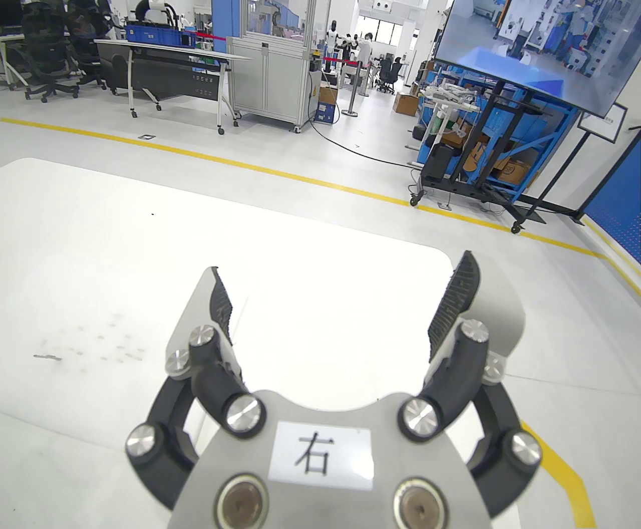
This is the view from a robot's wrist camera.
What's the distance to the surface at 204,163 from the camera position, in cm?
Estimated at 209.1 cm.
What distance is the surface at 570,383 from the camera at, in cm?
The surface at 570,383 sits about 102.4 cm away.
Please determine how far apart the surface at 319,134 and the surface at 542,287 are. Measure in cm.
The distance is about 283.4 cm.
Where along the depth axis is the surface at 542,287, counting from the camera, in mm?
1517 mm from the camera.
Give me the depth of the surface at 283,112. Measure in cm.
That's 297.3 cm.
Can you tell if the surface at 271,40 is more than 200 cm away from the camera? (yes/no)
yes
